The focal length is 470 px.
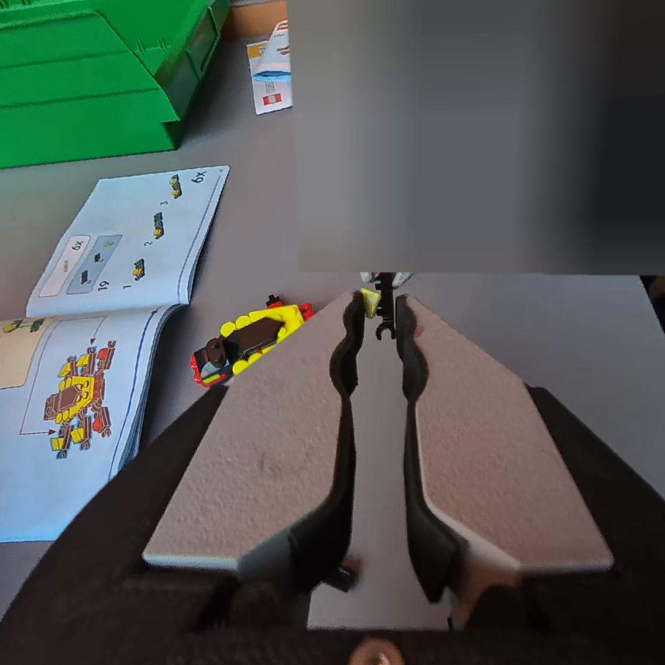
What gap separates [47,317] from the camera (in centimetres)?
28.3

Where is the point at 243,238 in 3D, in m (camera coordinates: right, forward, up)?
(-0.056, 0.315, 0.061)

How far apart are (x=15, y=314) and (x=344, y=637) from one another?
0.328 metres

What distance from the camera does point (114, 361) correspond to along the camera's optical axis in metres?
0.248

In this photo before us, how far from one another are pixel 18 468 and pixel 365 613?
173 mm

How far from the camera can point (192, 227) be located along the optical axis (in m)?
0.325

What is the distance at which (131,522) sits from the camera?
0.237 ft

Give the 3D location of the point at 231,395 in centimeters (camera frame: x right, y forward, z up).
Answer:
(-1.9, 9.5, -1.2)

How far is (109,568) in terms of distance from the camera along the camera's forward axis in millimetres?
66

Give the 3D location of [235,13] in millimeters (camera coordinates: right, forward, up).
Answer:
(-91, 480, 311)

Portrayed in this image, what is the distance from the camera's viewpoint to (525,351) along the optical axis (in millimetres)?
224

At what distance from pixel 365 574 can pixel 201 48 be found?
1.363 feet

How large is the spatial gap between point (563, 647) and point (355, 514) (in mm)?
155

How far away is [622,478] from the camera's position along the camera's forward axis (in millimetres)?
71

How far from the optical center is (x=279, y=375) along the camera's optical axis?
100 mm

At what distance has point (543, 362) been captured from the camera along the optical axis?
8.60 inches
